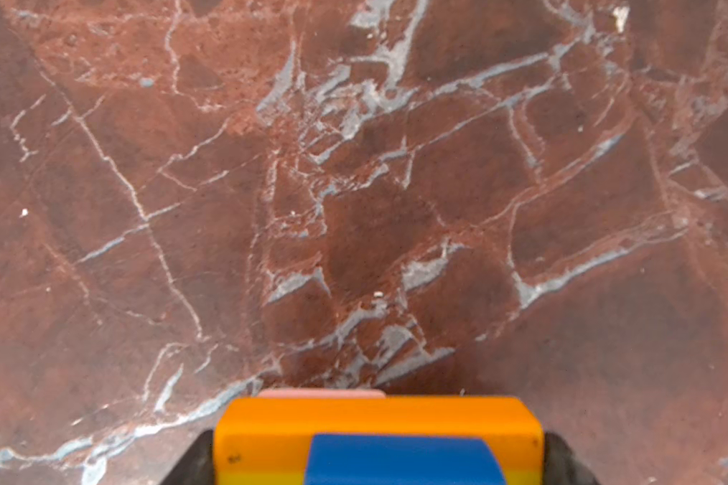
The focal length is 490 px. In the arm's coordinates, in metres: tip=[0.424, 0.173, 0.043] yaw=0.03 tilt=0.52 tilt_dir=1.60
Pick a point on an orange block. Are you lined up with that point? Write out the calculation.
Orange block: at (377, 419)
Going straight down, the gripper lands at: (366, 455)
Offset right in the picture ~ 0.002 m
Offset up in the picture ~ 0.009 m
Picture right, in the arm's axes = (cos(yaw), sin(yaw)) = (cos(0.03), sin(0.03)) = (1.000, 0.030)
Picture up, in the arm's axes = (-sin(yaw), cos(yaw)) = (-0.030, 1.000)
Move = offset right * picture right + offset up * picture up = 0.002 * (1.000, 0.030) + 0.009 * (-0.030, 1.000) = (0.002, 0.009) m
Goal = tip + move = (0.424, 0.173) + (0.002, 0.009) = (0.426, 0.182) m
Distance to move = sqrt(0.002**2 + 0.009**2) = 0.009 m
Lined up (within 0.02 m)? 0.009 < 0.02, so yes
